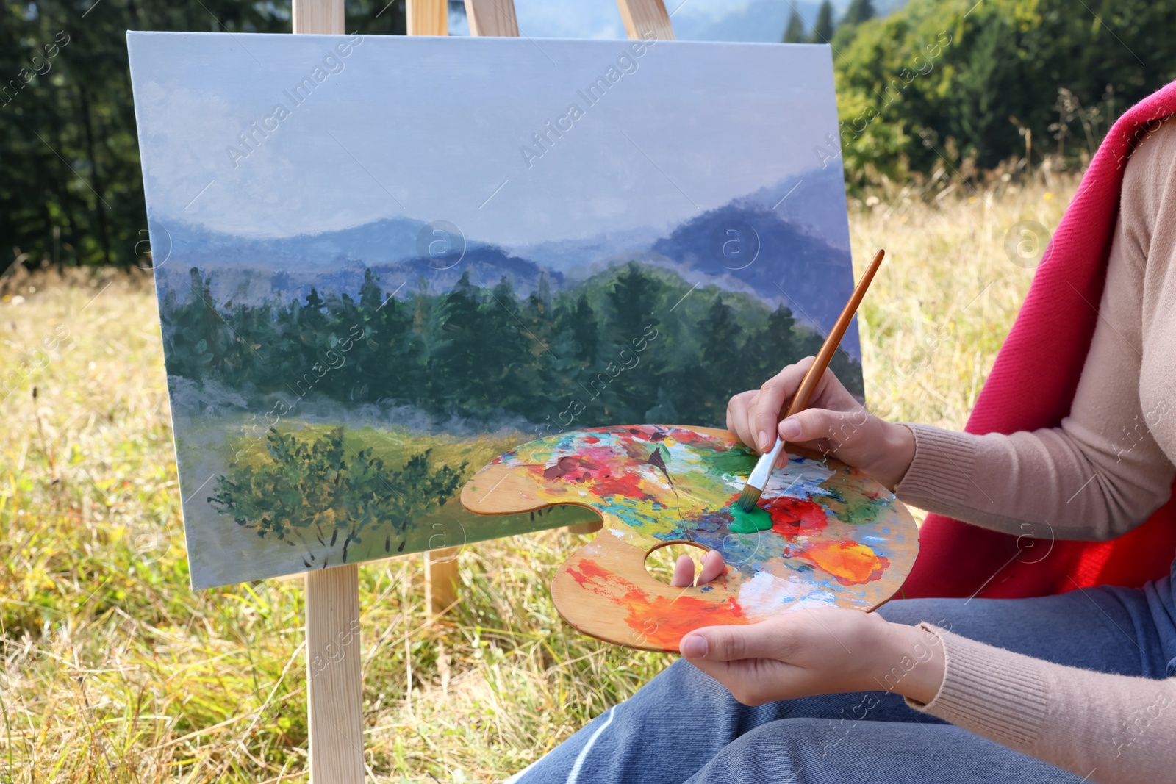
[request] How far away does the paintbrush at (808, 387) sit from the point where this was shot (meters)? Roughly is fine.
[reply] 0.83 m.
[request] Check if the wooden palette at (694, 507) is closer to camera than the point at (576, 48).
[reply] Yes.
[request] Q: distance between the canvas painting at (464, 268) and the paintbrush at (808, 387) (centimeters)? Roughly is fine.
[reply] 34 cm.
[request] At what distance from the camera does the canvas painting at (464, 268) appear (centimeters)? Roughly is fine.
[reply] 94 cm.
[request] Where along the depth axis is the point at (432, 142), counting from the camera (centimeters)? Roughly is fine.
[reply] 91 cm.
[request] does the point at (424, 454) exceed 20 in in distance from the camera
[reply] Yes.
